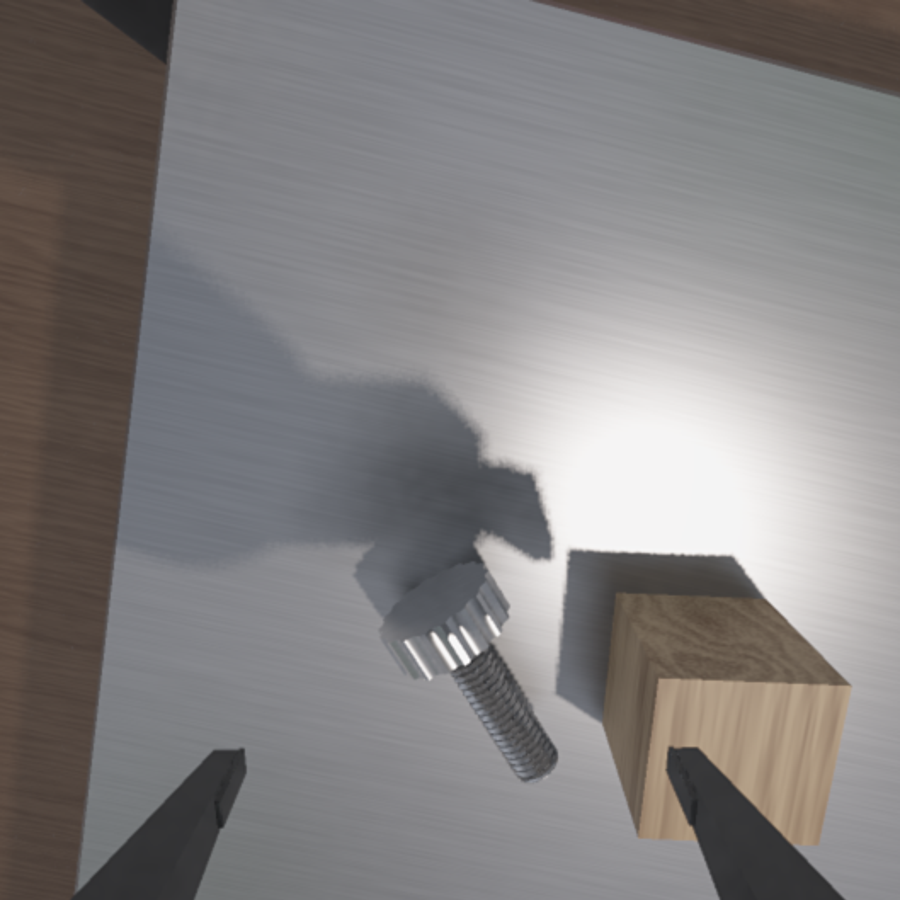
Q1. To point my fingers straight at the bolt at x=450, y=638, up or down in my image?
A1. Up

Q2. How far away does the block at x=722, y=706 sit from the point where this was shot?
A2. 17.4 cm

Q3. Is the block at x=722, y=706 right of the gripper or left of it?
A3. Right

Q4. Need to know: does aligning with point x=250, y=630 require a leftward move of the jaws?
A4. Yes

Q5. what's the forward distance to the bolt at x=450, y=638 from the fingertips along the approach axis
A5. 3.3 cm

